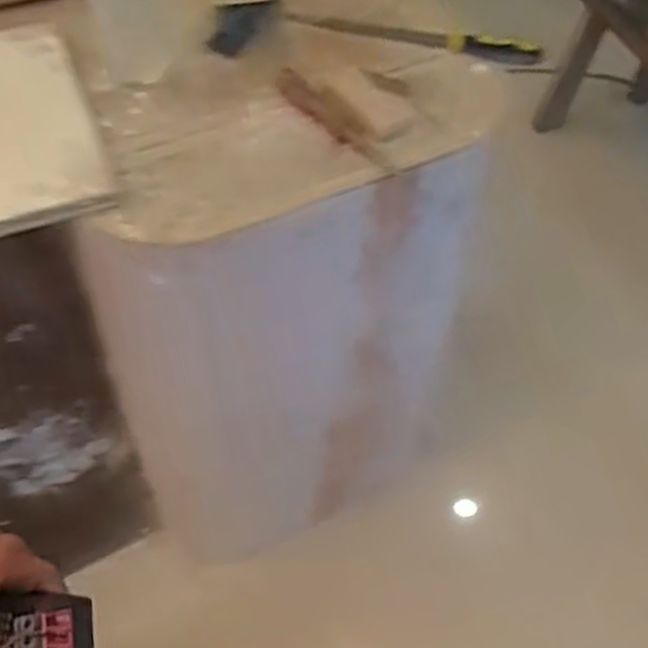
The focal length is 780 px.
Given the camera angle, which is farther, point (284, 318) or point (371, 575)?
point (371, 575)

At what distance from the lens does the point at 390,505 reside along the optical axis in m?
1.471

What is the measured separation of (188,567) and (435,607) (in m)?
0.453

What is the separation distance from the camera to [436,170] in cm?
83.0

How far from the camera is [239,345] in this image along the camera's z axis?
42.90 inches

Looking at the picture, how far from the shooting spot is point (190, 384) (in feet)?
3.771

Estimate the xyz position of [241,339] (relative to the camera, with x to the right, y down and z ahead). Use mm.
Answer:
(-113, 21, 1078)

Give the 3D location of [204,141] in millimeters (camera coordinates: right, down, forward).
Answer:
(-125, -190, 823)

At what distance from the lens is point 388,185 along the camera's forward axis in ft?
2.654

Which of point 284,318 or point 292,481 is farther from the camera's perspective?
point 292,481

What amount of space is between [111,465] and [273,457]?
25.8 cm

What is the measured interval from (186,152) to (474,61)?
0.360 m

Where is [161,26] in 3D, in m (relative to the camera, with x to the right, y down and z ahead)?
(-0.188, -0.345, 0.912)

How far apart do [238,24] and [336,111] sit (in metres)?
0.182

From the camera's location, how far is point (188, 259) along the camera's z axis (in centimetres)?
77.4

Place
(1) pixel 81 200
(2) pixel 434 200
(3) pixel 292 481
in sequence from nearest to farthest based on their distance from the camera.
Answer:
(1) pixel 81 200 < (2) pixel 434 200 < (3) pixel 292 481

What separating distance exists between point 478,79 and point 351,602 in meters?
0.947

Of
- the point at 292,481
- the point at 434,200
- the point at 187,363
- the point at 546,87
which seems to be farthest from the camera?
the point at 546,87

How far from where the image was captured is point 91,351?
966 mm

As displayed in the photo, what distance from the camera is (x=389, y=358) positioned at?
1.167m

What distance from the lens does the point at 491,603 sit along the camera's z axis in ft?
4.607

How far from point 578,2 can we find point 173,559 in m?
1.654

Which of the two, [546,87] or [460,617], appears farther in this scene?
[546,87]
